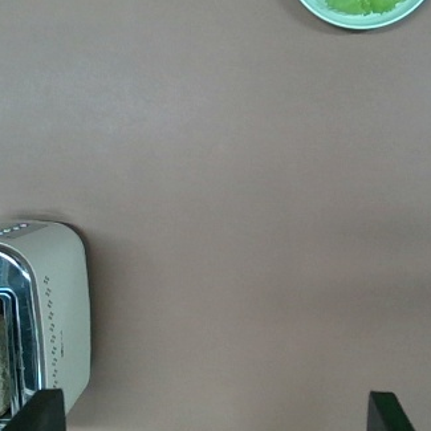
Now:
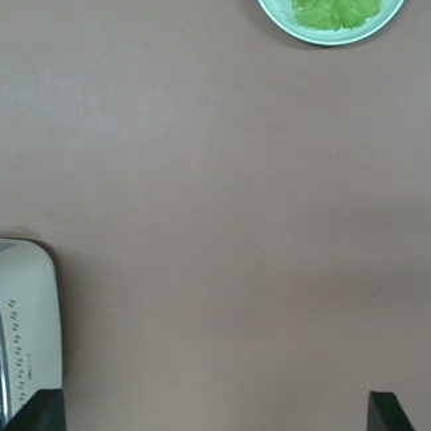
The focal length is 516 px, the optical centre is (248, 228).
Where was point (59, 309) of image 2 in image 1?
[88, 291]
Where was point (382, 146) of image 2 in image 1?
[411, 131]
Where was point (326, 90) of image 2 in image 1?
[356, 75]
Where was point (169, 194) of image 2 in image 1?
[198, 177]
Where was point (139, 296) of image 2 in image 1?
[168, 279]
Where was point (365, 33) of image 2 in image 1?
[395, 18]
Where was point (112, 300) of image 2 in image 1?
[140, 283]
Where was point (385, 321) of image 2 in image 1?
[412, 307]
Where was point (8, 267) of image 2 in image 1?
[42, 245]
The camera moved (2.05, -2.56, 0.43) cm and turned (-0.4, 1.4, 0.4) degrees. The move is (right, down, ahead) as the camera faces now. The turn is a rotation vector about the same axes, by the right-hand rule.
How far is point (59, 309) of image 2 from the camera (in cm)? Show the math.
Match in image 1: (88, 291)
Lens distortion: small
Corrected for the turn = (88, 291) rotated by (0.4, -1.4, -0.4) degrees = (75, 289)
Parallax in y = 289 − 309 = -20 px
Pixels from centre = 289 − 228 = 61 px
Depth = (focal length × move down − pixels from centre × move ahead) ÷ parallax = (516 × (-2.56) − 61 × 0.43) ÷ (-20) = (-1320.96 − 26.23) ÷ (-20) = -1347.19 ÷ (-20) = 67.4 cm
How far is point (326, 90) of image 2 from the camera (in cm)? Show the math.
Match in image 1: (356, 75)
Lens distortion: small
Corrected for the turn = (356, 75) rotated by (0.4, -1.4, -0.4) degrees = (342, 71)
Parallax in y = 71 − 90 = -19 px
Pixels from centre = 71 − 228 = -157 px
Depth = (focal length × move down − pixels from centre × move ahead) ÷ parallax = (516 × (-2.56) − (-157) × 0.43) ÷ (-19) = (-1320.96 − (-67.51)) ÷ (-19) = -1253.45 ÷ (-19) = 66.0 cm
